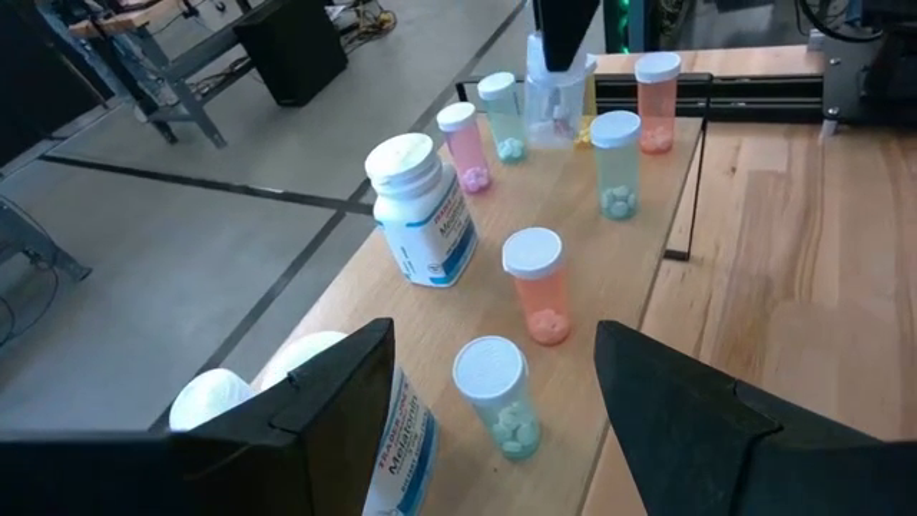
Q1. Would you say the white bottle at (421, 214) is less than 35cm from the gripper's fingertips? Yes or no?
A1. Yes

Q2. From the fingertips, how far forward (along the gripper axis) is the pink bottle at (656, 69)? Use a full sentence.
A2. Moving straight along its axis, the tool tip reaches the level of the pink bottle at (656, 69) after 209mm.

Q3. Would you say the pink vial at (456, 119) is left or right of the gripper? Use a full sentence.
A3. To bring the tool in line with the pink vial at (456, 119), nudge it left.

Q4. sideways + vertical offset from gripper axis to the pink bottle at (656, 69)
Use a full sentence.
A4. To center the pink bottle at (656, 69) on the tool axis, the gripper moves 109mm to the right and 70mm up.

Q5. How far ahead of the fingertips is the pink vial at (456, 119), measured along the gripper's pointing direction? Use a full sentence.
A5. Along the tool axis, the pink vial at (456, 119) sits beyond the tool tip by 224mm.

